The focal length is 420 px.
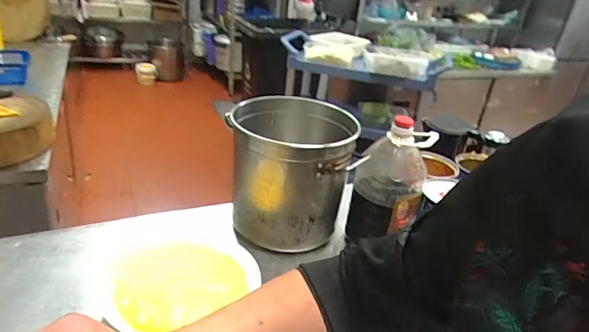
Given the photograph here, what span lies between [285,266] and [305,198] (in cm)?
17.8

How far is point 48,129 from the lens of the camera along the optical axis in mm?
1412

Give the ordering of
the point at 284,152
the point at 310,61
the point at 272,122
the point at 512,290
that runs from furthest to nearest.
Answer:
the point at 310,61 → the point at 272,122 → the point at 284,152 → the point at 512,290

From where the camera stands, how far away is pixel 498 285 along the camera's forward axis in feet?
0.842

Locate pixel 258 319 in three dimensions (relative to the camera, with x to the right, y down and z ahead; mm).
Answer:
(-34, 147, 400)

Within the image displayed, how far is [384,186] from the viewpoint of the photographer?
100.4cm

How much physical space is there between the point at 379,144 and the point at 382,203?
0.468 ft

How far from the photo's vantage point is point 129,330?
0.738m

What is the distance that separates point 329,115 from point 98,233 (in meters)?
0.663

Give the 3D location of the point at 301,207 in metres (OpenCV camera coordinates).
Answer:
(0.015, 0.094, 0.952)

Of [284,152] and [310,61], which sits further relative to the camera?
[310,61]

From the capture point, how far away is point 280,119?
3.818ft

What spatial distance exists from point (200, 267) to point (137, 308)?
136mm

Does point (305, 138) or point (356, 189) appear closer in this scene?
point (356, 189)

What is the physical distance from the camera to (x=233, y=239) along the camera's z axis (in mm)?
1118

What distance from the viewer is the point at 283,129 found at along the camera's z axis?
1195 millimetres

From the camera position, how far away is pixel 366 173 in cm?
102.6

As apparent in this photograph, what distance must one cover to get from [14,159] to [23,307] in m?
0.713

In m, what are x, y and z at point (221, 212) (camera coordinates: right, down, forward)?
(-0.201, 0.129, 1.154)

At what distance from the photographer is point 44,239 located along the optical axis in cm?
96.2

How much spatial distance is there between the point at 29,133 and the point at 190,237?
0.643 meters

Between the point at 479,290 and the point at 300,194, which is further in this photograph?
the point at 300,194

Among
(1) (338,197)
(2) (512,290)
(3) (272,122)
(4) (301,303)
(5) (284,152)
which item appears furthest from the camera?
(3) (272,122)
